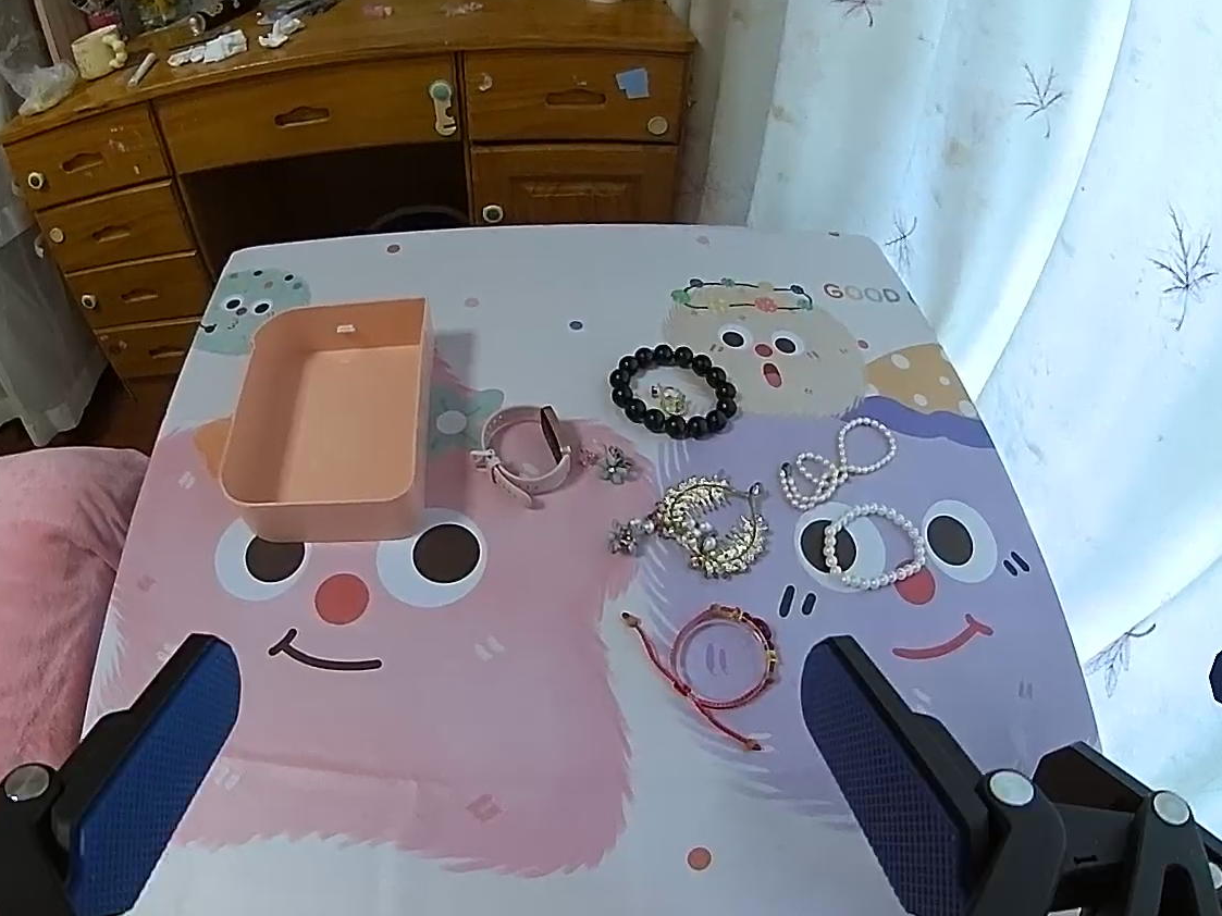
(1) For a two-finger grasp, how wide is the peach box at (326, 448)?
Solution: approx. 13.4 cm
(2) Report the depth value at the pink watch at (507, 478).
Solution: approx. 42.5 cm
